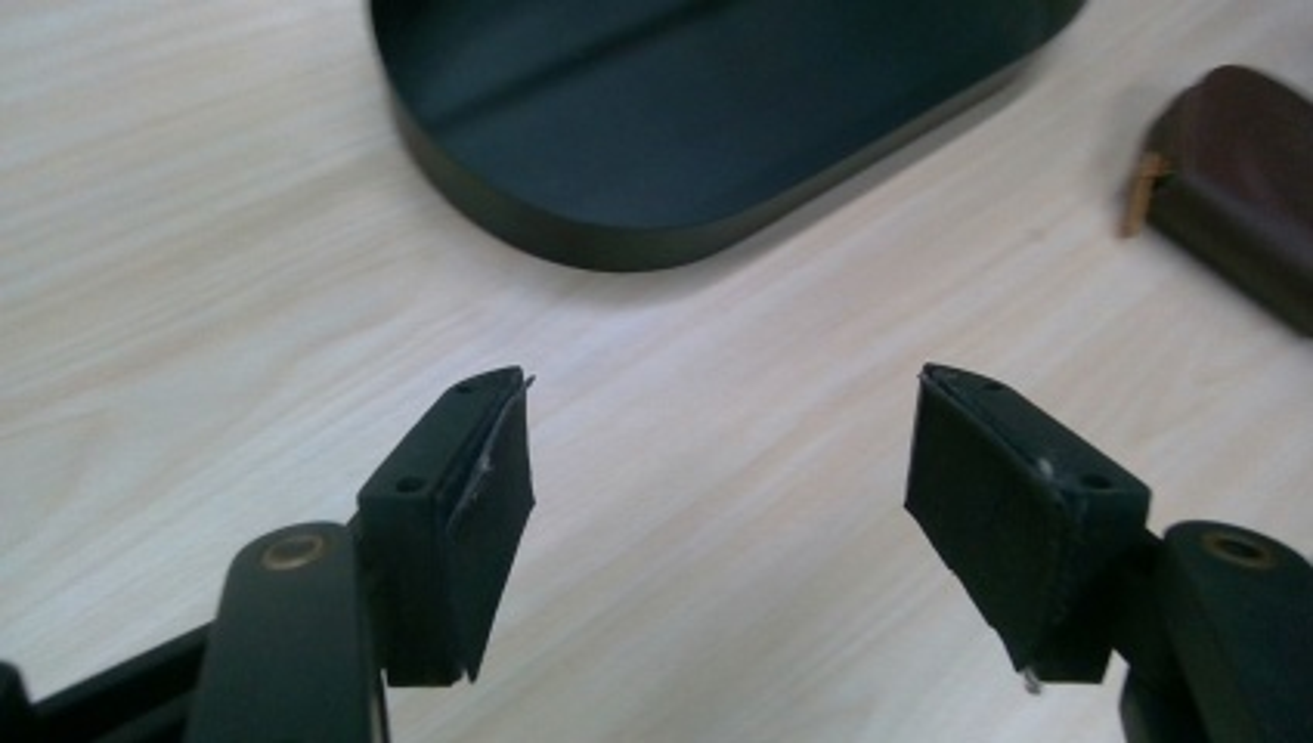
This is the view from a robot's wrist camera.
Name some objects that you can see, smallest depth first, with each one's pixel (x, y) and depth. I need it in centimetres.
1. black oval tray: [586, 134]; 22.7 cm
2. brown leather zipper case: [1224, 171]; 24.6 cm

